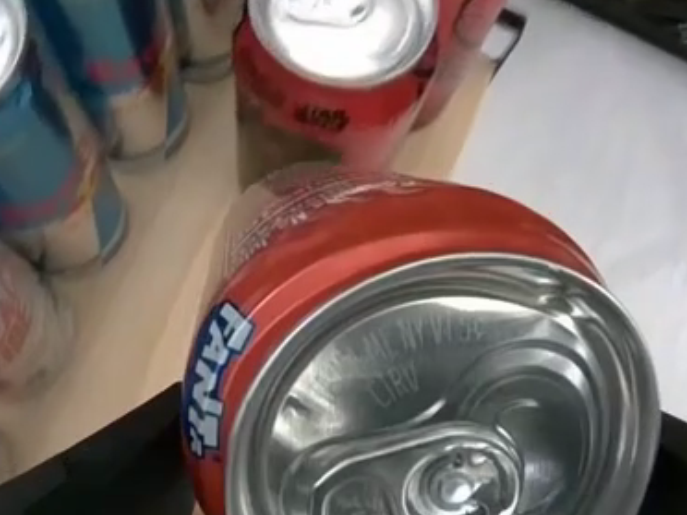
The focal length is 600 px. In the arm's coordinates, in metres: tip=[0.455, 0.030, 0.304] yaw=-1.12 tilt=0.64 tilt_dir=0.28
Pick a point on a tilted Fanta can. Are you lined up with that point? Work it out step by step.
Tilted Fanta can: at (423, 407)
Where the gripper would land if it went straight down: (372, 405)
Offset right in the picture: about -0.002 m
Offset up in the picture: about -0.005 m
Picture right, in the arm's axes = (cos(yaw), sin(yaw)) = (cos(-1.12), sin(-1.12)) = (0.436, -0.900)
Picture up, in the arm's axes = (-sin(yaw), cos(yaw)) = (0.900, 0.436)
Move = offset right * picture right + offset up * picture up = -0.002 * (0.436, -0.900) + (-0.005) * (0.900, 0.436) = (-0.005, 0.000) m
New position = tip + move = (0.455, 0.030) + (-0.005, 0.000) = (0.450, 0.030) m
Length of the move = sqrt((-0.005)^2 + 0.000^2) = 0.005 m
Lined up (within 0.02 m)? 0.005 < 0.02, so yes
